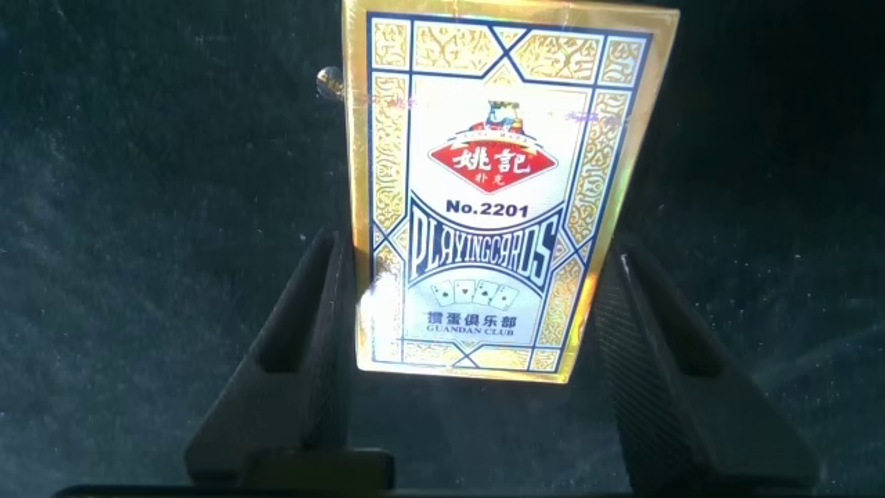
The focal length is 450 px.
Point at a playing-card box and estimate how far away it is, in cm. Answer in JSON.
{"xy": [502, 89], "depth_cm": 9.0}
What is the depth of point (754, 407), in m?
0.079
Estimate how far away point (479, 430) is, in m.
0.156
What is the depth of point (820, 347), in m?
0.127
